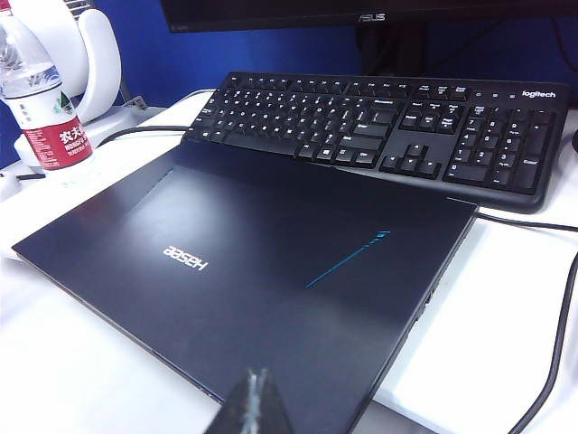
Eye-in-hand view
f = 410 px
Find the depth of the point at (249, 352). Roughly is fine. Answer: Around 26 cm.
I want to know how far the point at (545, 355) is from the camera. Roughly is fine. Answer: Around 25 cm.
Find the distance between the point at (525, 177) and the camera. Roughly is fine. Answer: Around 36 cm.
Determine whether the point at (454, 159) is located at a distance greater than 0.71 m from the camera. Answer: No.
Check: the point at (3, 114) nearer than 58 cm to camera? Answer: No.
